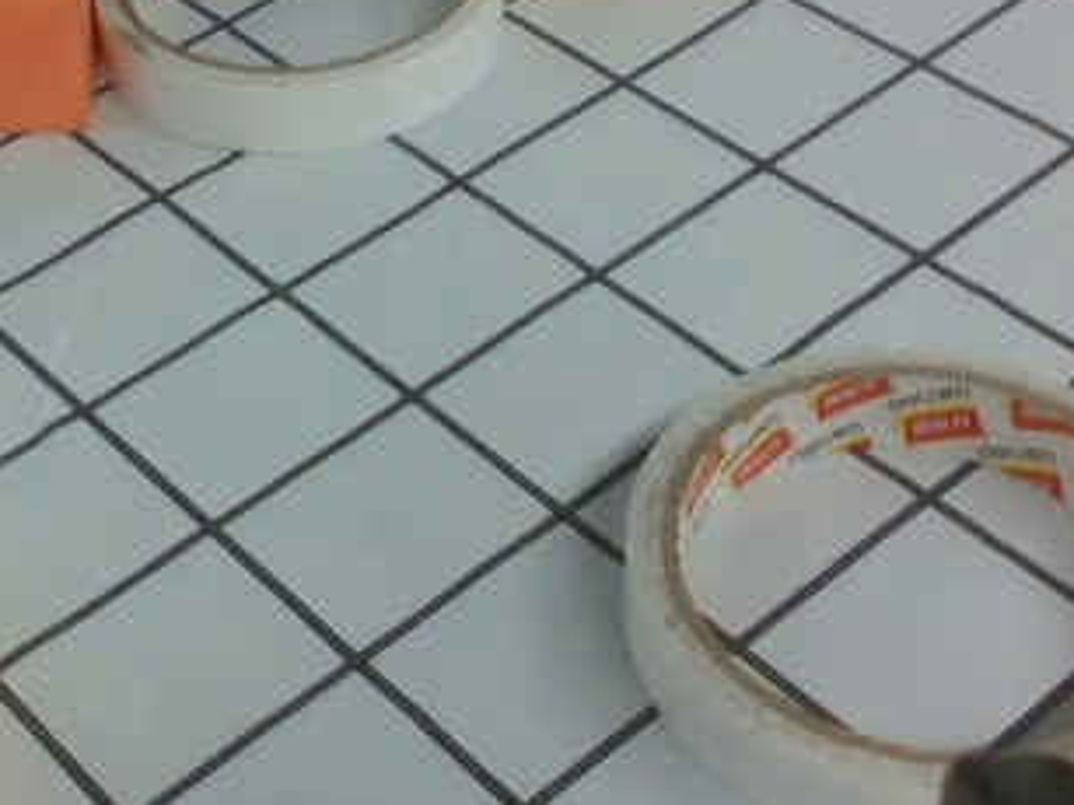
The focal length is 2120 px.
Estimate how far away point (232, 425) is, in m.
0.393
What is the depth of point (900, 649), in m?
0.346
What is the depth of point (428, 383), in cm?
39.8
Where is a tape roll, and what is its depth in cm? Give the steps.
Position in the image: (316, 106)
Edges: (96, 3), (502, 3)
Apparent size = 502 − 96 = 406 px
True size ≈ 8.8 cm
Depth = focal length × true size ÷ apparent size = 2120 × 8.8 ÷ 406 = 46.0 cm
